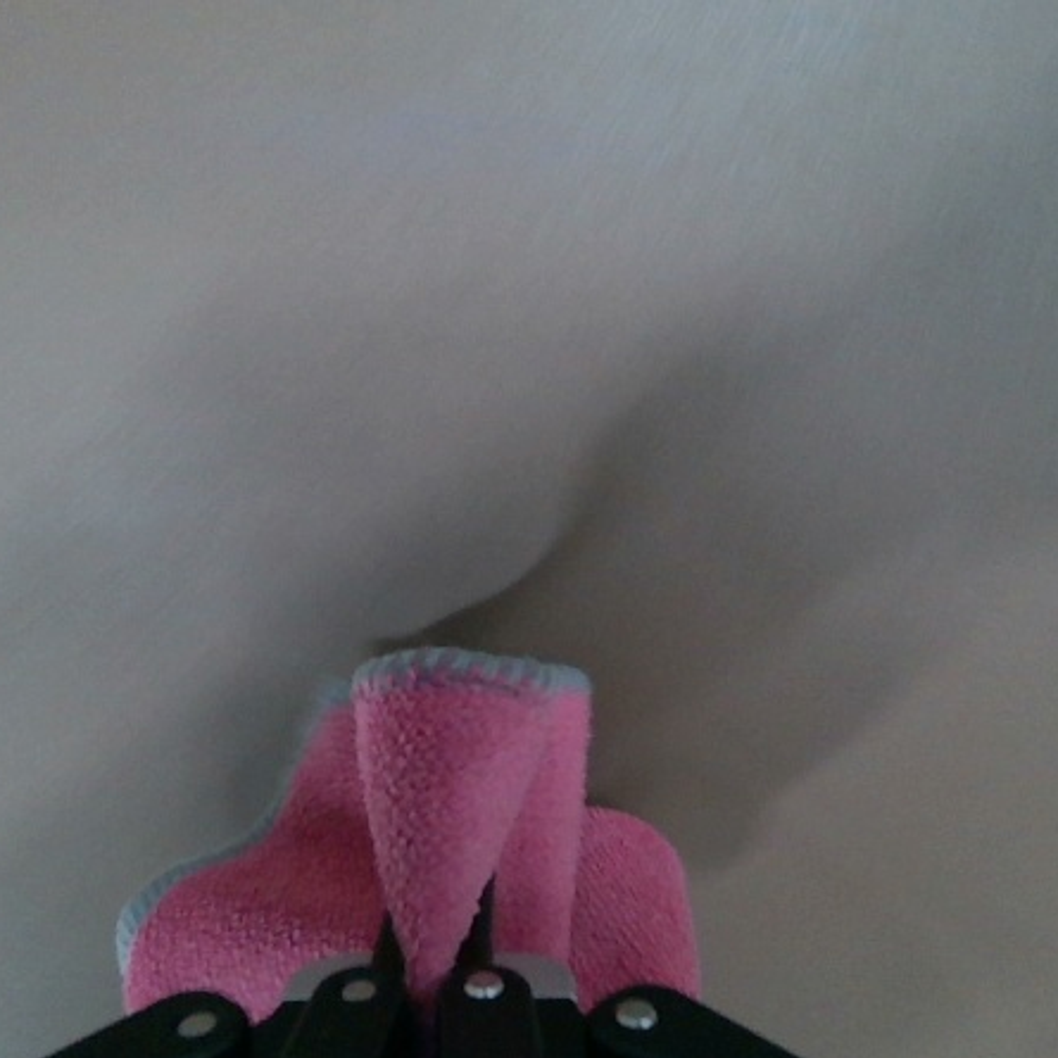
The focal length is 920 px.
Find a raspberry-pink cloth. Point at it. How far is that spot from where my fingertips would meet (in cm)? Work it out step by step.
Where the fingertips would meet: pixel (446, 909), depth ~ 16.4 cm
Raspberry-pink cloth: pixel (441, 773), depth ~ 14.0 cm
Ahead = object depth - fingertip depth = 14.0 - 16.4 = -2.4 cm
Right of the fingertips ~ 0.1 cm
Down from the fingertips ~ -2.9 cm
Distance = sqrt(ahead**2 + right**2 + down**2) = sqrt((-2.4)**2 + 0.1**2 + (-2.9)**2) = 3.8 cm
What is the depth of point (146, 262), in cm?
19.8
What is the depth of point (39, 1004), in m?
0.28
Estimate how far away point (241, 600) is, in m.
0.22
